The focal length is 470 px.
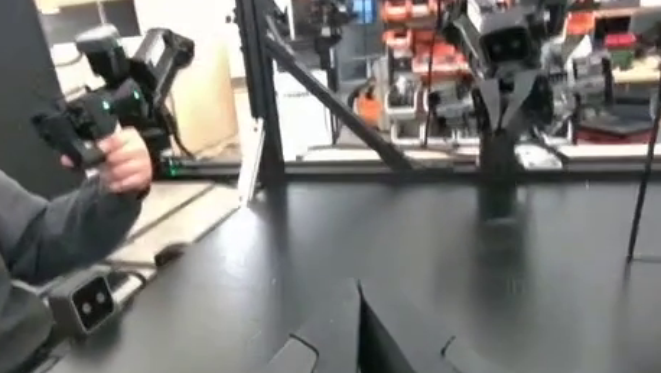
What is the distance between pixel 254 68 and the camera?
74.3 cm

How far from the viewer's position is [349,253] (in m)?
0.517

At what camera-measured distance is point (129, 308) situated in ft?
1.451

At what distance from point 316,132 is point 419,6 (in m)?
1.541

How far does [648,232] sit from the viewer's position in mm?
506

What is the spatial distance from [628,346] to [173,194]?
676 mm

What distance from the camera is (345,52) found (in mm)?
3723

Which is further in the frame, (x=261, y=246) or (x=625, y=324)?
(x=261, y=246)

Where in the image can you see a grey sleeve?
(80, 232)

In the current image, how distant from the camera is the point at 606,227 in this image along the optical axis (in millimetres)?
525

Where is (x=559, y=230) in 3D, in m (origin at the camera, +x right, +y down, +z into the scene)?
(0.254, 0.050, 0.528)

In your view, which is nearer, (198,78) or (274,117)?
(274,117)

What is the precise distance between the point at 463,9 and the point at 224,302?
0.598 m

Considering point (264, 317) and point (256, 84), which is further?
point (256, 84)

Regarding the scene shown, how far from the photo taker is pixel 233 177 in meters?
0.840

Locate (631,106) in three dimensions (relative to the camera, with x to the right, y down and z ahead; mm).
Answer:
(2150, -568, 3459)

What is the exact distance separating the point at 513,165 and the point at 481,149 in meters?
0.050

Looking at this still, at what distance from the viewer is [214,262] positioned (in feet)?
1.721
